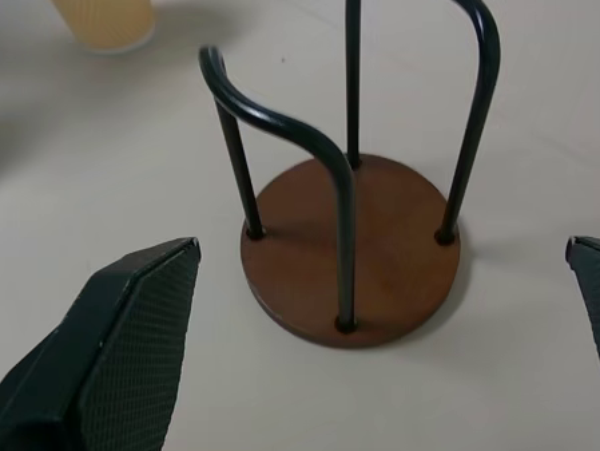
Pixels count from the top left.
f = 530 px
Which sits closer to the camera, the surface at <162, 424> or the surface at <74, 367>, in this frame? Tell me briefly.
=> The surface at <74, 367> is nearer the lens.
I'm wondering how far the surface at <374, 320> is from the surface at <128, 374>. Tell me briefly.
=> The distance is about 16.2 cm.
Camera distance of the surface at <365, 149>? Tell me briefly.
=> I'd say 28.4 cm.
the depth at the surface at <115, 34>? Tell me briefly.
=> 33.8 cm or so.
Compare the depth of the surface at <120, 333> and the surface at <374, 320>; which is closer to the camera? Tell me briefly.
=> It's the surface at <120, 333>.
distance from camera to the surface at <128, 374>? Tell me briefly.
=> Around 7.2 cm.
